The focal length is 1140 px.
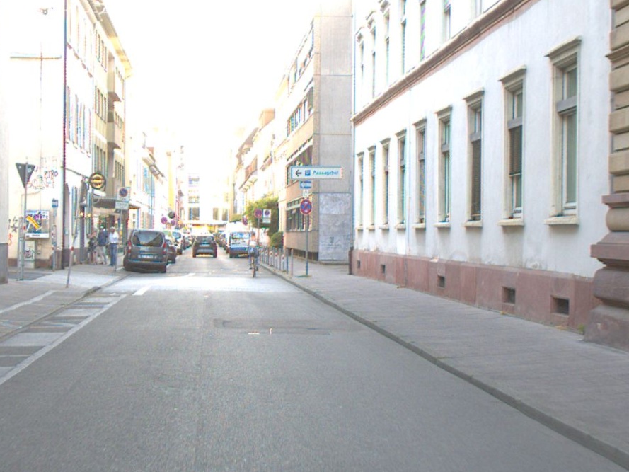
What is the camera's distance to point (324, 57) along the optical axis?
6234 centimetres

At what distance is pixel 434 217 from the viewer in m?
29.2

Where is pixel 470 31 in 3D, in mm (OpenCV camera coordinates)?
(3342, -4201, 24854)

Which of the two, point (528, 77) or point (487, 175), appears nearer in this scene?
point (528, 77)

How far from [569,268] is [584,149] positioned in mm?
1931

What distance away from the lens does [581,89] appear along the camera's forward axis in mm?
17723

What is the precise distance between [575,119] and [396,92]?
15.6 metres

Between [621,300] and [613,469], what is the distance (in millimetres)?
7336

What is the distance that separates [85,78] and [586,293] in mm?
39556

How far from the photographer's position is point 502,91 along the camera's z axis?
22.4 m

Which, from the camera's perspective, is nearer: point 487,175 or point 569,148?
point 569,148

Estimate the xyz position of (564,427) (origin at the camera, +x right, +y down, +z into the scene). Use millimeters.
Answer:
(2119, 1558, 9875)

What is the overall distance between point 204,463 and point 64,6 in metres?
39.7

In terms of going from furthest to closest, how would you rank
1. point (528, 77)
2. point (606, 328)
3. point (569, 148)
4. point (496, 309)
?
point (496, 309) > point (528, 77) > point (569, 148) > point (606, 328)

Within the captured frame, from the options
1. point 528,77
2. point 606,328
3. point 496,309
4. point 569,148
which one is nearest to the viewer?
point 606,328

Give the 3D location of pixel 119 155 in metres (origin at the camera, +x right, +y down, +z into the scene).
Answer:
(-12.66, -4.98, 73.51)

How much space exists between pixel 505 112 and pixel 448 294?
19.9ft

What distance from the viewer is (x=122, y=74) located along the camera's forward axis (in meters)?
78.4

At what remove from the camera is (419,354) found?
642 inches

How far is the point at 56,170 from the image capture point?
44821mm

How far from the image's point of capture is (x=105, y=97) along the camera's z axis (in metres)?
63.0

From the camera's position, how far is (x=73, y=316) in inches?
906
